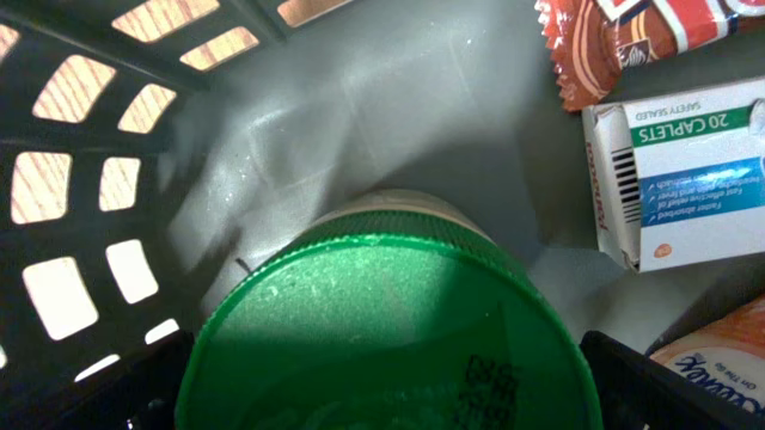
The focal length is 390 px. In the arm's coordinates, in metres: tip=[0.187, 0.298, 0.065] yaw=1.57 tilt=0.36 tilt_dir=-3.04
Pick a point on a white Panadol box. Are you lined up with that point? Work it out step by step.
White Panadol box: pixel (675, 145)
Going straight down, the gripper lands at: (387, 292)
Error right in the picture ~ 0.079 m
Error up in the picture ~ 0.052 m
Picture right, in the arm's axes = (cos(yaw), sin(yaw)) = (cos(1.57), sin(1.57)) = (0.001, 1.000)
Picture up, in the arm's axes = (-sin(yaw), cos(yaw)) = (-1.000, 0.001)
Move = error right * picture right + error up * picture up = 0.079 * (0.001, 1.000) + 0.052 * (-1.000, 0.001) = (-0.052, 0.079) m
Goal = tip + move = (0.187, 0.298) + (-0.052, 0.079) = (0.135, 0.377) m
Length of the move = sqrt((-0.052)**2 + 0.079**2) = 0.095 m
Lined up (within 0.02 m)? 0.095 >= 0.02, so no
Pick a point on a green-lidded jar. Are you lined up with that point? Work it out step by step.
Green-lidded jar: pixel (389, 330)
Going straight down, the gripper lands at: (387, 292)
Error right in the picture ~ 0.002 m
Error up in the picture ~ 0.020 m, after correcting for the viewing angle (in raw pixels, the point is below the landing spot)
Picture right, in the arm's axes = (cos(yaw), sin(yaw)) = (cos(1.57), sin(1.57)) = (0.001, 1.000)
Picture up, in the arm's axes = (-sin(yaw), cos(yaw)) = (-1.000, 0.001)
Move = error right * picture right + error up * picture up = 0.002 * (0.001, 1.000) + 0.020 * (-1.000, 0.001) = (-0.020, 0.002) m
Goal = tip + move = (0.187, 0.298) + (-0.020, 0.002) = (0.167, 0.300) m
Length of the move = sqrt((-0.020)**2 + 0.002**2) = 0.02010 m
Lined up (within 0.02 m)? 0.02010 >= 0.02, so no
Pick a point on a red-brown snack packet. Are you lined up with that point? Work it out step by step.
Red-brown snack packet: pixel (610, 35)
Going straight down, the gripper lands at: (387, 292)
Error right in the picture ~ 0.064 m
Error up in the picture ~ 0.084 m
Picture right, in the arm's axes = (cos(yaw), sin(yaw)) = (cos(1.57), sin(1.57)) = (0.001, 1.000)
Picture up, in the arm's axes = (-sin(yaw), cos(yaw)) = (-1.000, 0.001)
Move = error right * picture right + error up * picture up = 0.064 * (0.001, 1.000) + 0.084 * (-1.000, 0.001) = (-0.084, 0.064) m
Goal = tip + move = (0.187, 0.298) + (-0.084, 0.064) = (0.103, 0.362) m
Length of the move = sqrt((-0.084)**2 + 0.064**2) = 0.106 m
Lined up (within 0.02 m)? 0.106 >= 0.02, so no
